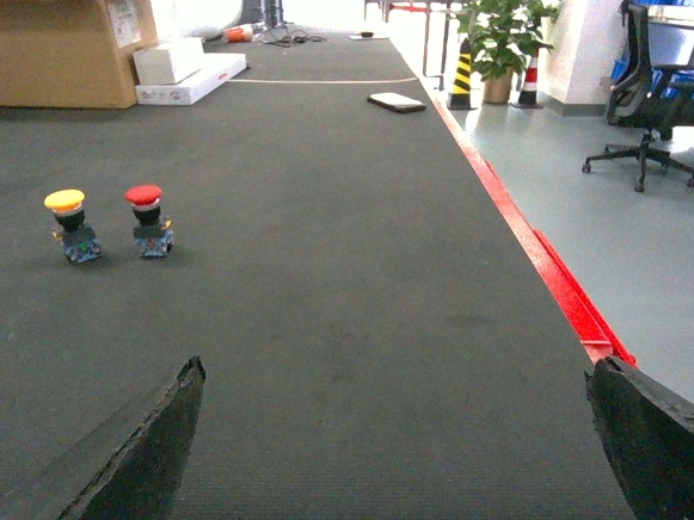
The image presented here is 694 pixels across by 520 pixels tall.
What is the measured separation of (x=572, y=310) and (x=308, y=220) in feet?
1.13

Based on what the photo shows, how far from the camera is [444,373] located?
39.8cm

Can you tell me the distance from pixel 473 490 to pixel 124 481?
295 millimetres

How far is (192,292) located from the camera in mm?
495

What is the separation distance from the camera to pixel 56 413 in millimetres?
362

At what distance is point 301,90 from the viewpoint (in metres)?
1.36

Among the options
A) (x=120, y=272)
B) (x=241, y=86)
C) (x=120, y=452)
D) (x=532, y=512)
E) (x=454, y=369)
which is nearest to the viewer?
(x=120, y=452)

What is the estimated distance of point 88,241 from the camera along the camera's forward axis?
0.54 metres

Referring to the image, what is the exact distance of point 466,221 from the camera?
0.65 m

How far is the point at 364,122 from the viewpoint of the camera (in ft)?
3.50

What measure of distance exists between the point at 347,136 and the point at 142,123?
45.4 centimetres

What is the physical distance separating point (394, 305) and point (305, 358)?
114 mm

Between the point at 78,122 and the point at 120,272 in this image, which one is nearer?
the point at 120,272

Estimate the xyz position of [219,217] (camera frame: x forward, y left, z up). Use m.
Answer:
(0.652, 0.174, 0.057)

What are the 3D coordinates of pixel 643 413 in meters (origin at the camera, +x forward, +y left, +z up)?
(0.083, -0.052, -0.027)

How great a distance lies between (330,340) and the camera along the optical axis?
0.43m

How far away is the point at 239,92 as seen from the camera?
1319 millimetres

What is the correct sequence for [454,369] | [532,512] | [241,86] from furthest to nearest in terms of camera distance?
[241,86], [454,369], [532,512]

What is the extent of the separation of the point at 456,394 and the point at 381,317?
0.11 metres

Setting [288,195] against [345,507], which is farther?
[288,195]

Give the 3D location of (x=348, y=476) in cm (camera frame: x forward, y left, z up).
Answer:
(32.2, -0.1, -14.7)

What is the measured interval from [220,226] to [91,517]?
23.03 inches

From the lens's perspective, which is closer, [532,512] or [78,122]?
[532,512]
